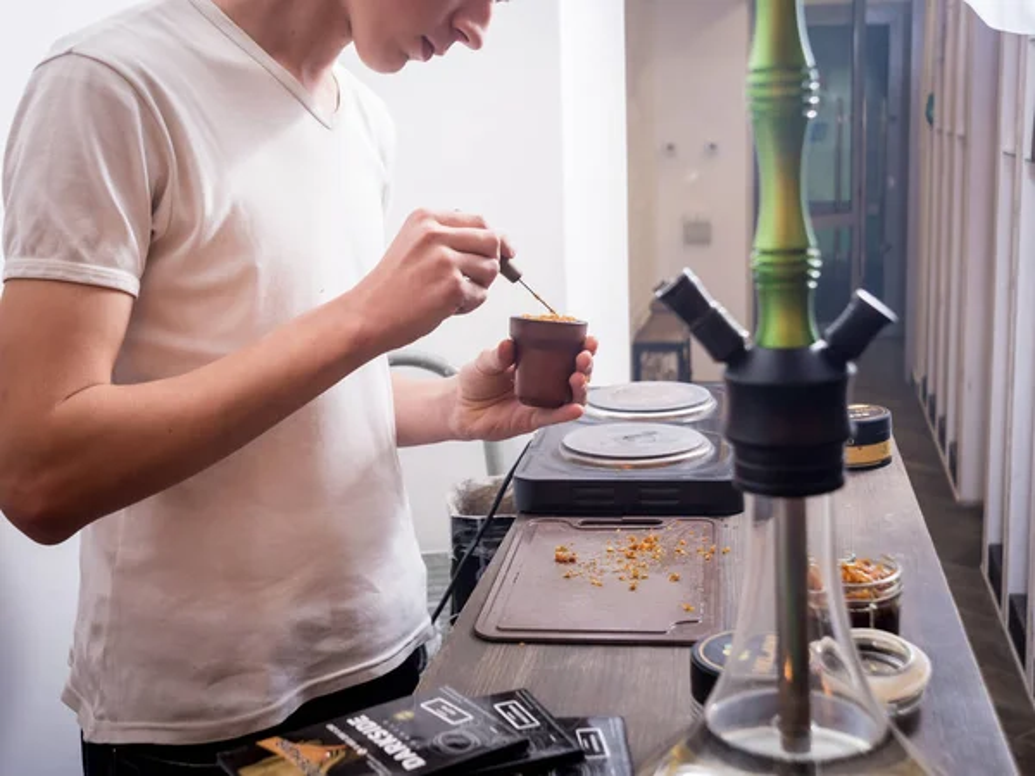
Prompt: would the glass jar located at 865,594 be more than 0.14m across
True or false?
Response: False

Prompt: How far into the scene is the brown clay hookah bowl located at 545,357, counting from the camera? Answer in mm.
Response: I'd say 1746mm.

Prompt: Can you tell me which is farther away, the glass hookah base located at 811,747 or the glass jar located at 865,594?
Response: It's the glass jar.

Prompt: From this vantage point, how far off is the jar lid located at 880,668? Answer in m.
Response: 1.393m.

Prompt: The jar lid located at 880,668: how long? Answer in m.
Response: I'd put the jar lid located at 880,668 at 0.088m.

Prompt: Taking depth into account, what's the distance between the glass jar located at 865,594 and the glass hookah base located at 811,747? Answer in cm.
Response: It comes to 37.7cm.

